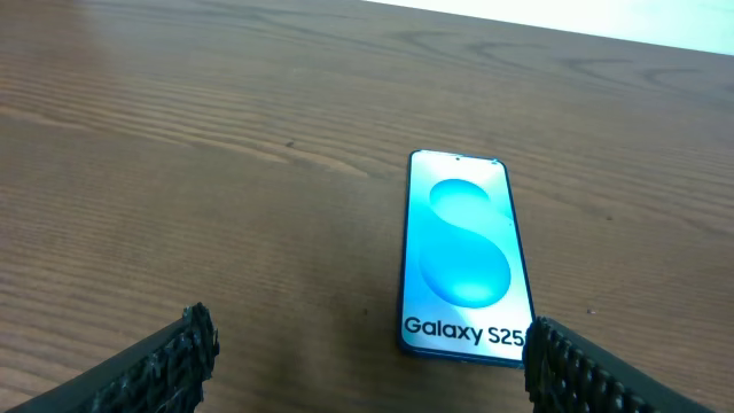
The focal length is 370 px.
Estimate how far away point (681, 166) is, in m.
0.317
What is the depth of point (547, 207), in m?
0.272
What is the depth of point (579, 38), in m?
0.481
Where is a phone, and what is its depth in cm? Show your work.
Pixel: (465, 303)
Edges: (404, 254), (523, 262)
Apparent size = √((523 − 404)² + (262 − 254)²) = 119 px
Physical size ≈ 7.2 cm
Distance from the camera = focal length × physical size / apparent size = 370 × 7.2 / 119 = 22.4 cm
